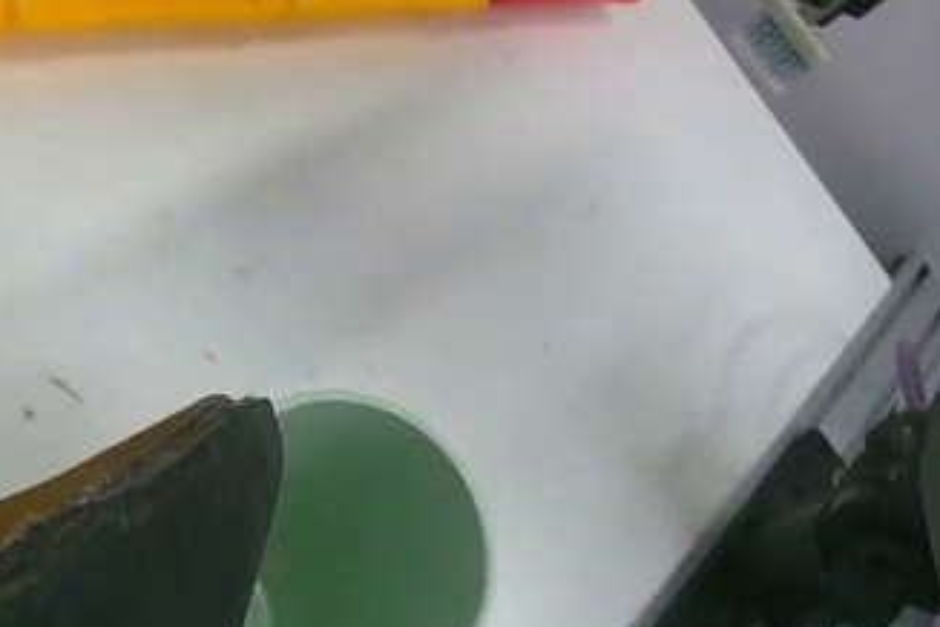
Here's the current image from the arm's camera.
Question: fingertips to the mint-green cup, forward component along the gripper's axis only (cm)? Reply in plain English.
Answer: 6.7 cm ahead.

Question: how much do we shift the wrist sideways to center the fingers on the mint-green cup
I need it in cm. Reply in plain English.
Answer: Should be 7.0 cm to the left.

